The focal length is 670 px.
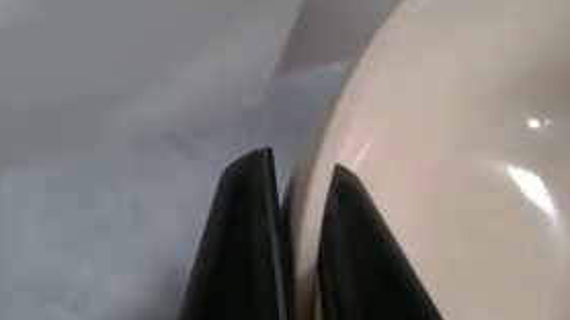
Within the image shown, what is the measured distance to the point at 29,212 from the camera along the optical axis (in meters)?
0.649

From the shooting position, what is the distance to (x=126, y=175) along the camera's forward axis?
0.668 metres

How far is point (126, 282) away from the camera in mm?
658

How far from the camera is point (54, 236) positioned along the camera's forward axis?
2.134 ft

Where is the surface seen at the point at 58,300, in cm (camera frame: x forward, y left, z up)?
(64.7, 22.7, -14.0)

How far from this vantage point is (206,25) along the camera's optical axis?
15.45 inches

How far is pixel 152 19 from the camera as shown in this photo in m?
0.359

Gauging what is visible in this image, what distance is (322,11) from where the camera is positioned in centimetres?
59.8

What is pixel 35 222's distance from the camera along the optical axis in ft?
2.129

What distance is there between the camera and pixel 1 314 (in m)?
0.637
